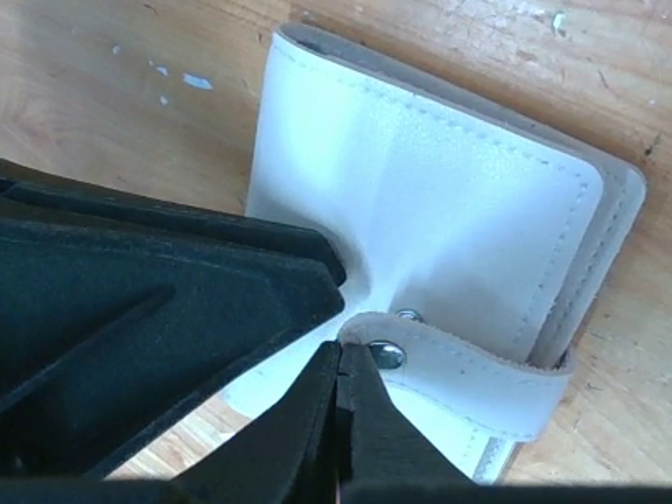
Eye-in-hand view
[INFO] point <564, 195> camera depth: 12.5 cm.
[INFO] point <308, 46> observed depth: 14.9 cm.
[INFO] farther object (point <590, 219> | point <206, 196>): Point <206, 196>.
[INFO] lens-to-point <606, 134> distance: 12.8 cm.
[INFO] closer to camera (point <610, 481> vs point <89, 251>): Point <89, 251>.
